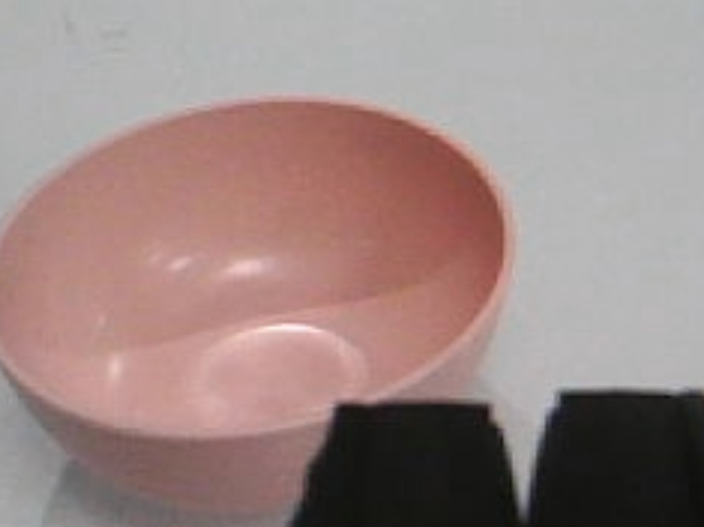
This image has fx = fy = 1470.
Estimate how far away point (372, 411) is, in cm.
11.2
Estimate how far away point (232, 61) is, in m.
0.557
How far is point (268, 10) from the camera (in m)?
0.588
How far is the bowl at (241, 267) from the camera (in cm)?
38.5
